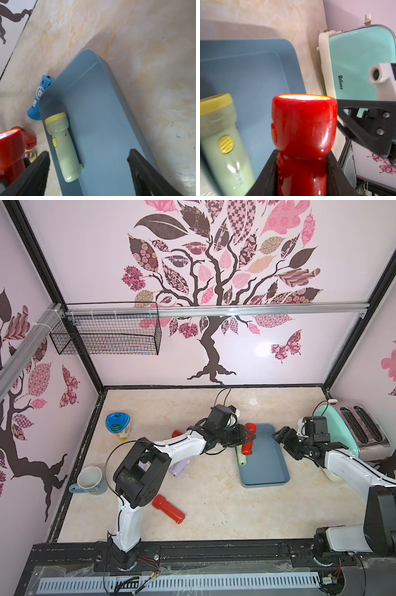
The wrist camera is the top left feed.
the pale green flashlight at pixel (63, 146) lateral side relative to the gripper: left
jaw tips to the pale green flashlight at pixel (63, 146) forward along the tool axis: 93 millimetres
